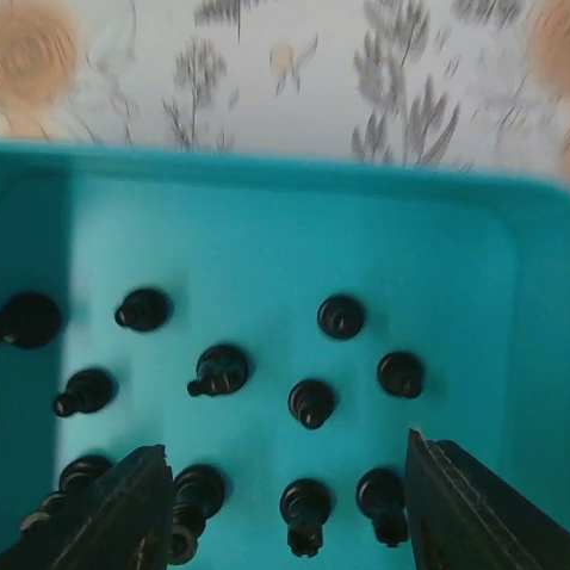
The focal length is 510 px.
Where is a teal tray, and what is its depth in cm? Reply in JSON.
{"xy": [468, 253], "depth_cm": 17.3}
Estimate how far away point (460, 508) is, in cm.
6.7
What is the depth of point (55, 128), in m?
0.18
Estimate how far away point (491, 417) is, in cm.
17.6
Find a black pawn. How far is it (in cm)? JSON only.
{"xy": [307, 503], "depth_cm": 17.1}
